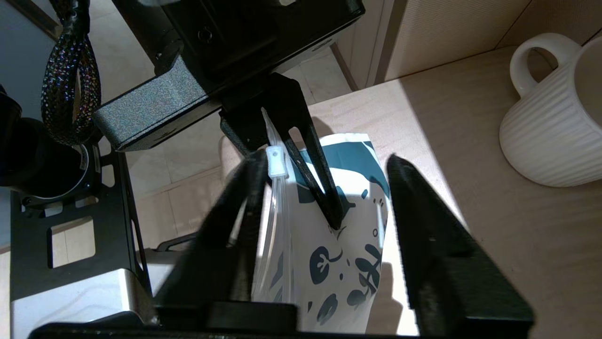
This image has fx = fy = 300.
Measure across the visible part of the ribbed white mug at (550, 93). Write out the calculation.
Real span ≈ 12.8 cm
Edge pixels: (550, 33), (550, 186)
Apparent span = 186 - 33 = 153 px
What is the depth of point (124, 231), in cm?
39.6
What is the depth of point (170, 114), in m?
0.12
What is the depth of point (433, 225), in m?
0.08
